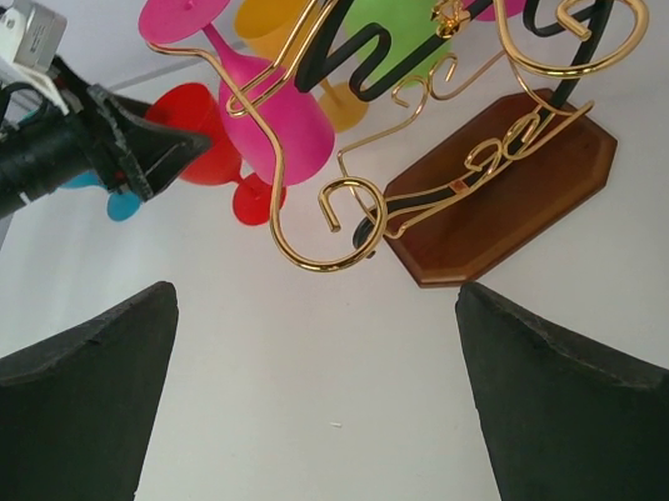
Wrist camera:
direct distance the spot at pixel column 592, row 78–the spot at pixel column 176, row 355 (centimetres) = 53
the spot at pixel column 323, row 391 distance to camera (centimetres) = 47
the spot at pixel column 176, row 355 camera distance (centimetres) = 56
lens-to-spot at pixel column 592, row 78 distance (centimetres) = 47
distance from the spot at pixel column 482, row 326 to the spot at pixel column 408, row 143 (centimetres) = 43
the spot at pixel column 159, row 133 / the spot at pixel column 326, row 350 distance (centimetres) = 25
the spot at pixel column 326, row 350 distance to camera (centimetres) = 48
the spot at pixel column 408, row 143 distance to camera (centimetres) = 53
